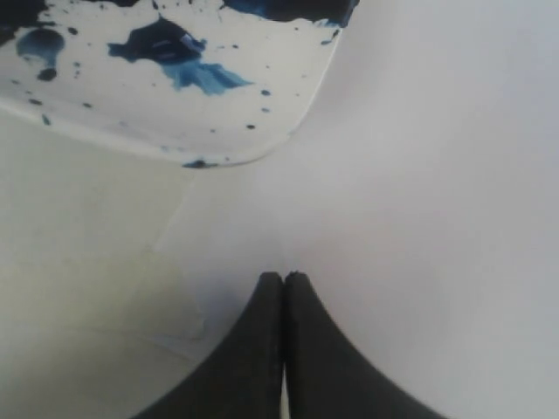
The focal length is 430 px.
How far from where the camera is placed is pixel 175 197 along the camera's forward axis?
0.402 feet

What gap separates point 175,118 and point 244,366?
0.06 meters

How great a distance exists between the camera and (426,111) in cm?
19.0

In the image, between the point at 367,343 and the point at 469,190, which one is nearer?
the point at 367,343

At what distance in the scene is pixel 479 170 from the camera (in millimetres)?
198

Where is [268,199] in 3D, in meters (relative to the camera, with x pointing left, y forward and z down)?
(0.003, 0.138, 0.003)

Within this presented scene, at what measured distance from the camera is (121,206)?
0.11m

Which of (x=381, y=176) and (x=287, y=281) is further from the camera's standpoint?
(x=381, y=176)

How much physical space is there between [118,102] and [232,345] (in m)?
0.06

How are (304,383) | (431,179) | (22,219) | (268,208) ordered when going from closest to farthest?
(304,383) → (22,219) → (268,208) → (431,179)

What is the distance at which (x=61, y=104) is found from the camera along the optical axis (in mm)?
89

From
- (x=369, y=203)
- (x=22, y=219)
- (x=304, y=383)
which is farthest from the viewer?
(x=369, y=203)

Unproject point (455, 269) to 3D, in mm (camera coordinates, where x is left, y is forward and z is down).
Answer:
(-72, 175, 32)

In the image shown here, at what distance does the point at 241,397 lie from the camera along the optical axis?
0.06 metres

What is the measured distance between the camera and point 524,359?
0.602 feet

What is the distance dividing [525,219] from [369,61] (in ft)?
0.35

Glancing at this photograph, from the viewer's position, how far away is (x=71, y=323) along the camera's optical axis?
0.10 metres

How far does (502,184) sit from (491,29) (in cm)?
8.8

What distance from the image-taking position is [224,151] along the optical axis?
98 millimetres

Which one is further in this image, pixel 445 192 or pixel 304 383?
pixel 445 192

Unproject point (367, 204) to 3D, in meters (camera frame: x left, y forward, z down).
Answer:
(-0.033, 0.159, 0.005)

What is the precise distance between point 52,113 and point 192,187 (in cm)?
4.7

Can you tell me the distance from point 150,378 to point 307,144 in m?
0.09
